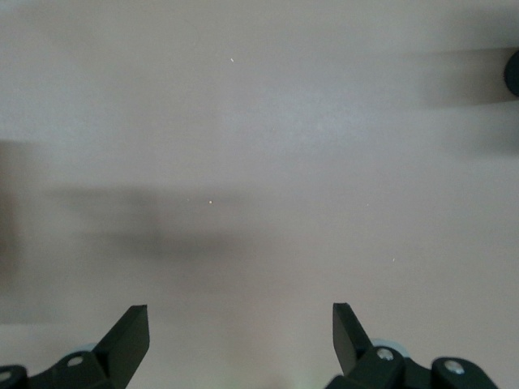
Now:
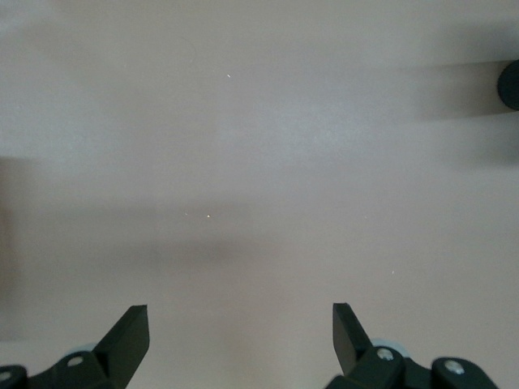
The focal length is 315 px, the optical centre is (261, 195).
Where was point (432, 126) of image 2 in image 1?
[437, 113]
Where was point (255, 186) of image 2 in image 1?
[257, 173]
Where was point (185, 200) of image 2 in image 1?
[187, 186]
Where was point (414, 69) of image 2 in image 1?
[420, 55]
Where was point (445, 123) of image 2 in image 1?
[450, 111]
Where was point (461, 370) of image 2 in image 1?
on the gripper
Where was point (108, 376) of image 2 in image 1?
on the gripper
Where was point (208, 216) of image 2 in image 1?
[210, 202]
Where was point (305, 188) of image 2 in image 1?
[307, 175]
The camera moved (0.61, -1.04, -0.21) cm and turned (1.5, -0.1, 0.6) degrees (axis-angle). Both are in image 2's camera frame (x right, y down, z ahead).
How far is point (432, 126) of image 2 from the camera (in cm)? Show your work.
Same point in image 1: (437, 113)
Lens distortion: small
With the camera's turn undone = (437, 113) rotated by (-1.5, 0.1, -0.6) degrees = (436, 120)
Shift in y = 120 - 126 = -6 px, too small to triangulate
Depth by eye ≈ 60.1 cm
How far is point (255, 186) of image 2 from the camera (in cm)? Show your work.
Same point in image 1: (257, 173)
Lens distortion: small
With the camera's turn undone = (257, 173) rotated by (-1.5, 0.1, -0.6) degrees = (257, 181)
Shift in y = 181 - 186 = -5 px, too small to triangulate
Depth by eye ≈ 62.2 cm
